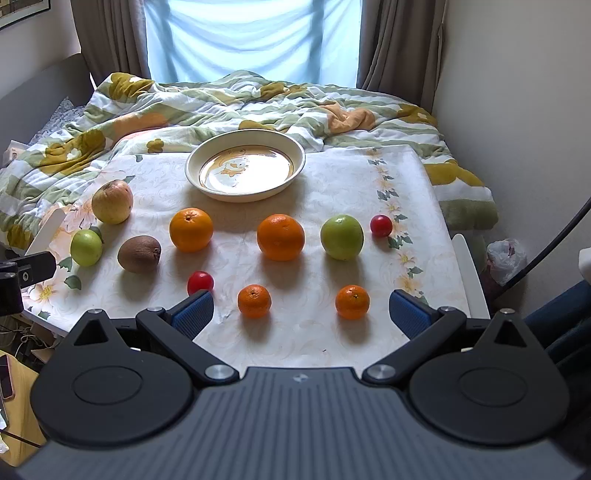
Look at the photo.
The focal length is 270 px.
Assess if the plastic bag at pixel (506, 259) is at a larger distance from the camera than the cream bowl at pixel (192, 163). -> yes
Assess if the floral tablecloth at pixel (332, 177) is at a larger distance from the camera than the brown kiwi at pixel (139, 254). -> yes
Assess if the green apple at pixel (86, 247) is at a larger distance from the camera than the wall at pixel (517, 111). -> no
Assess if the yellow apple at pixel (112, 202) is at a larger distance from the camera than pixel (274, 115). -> no
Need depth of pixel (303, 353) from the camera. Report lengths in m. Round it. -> The camera is 0.25m from pixel (303, 353).
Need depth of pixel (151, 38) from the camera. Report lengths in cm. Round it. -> Maybe 118cm.
